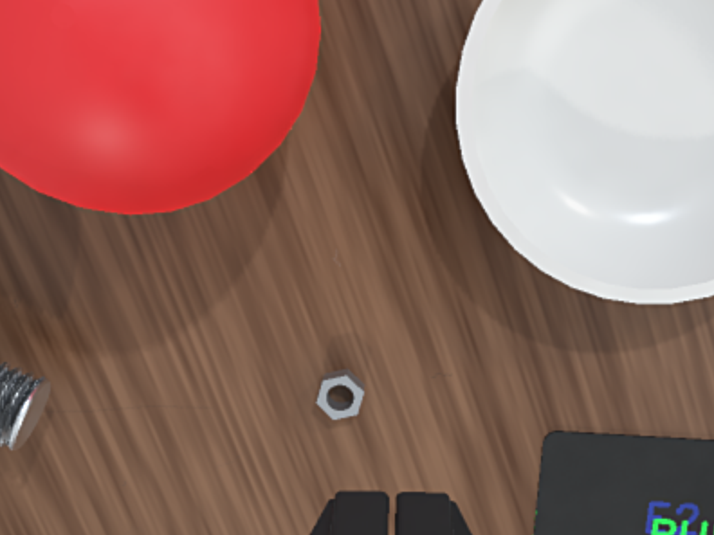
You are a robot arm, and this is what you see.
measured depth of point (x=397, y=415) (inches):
8
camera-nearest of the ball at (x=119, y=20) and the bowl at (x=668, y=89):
ball
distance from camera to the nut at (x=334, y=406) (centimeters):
21
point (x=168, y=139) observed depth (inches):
6
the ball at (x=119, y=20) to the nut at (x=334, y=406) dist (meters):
0.11
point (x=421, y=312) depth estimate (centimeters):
21
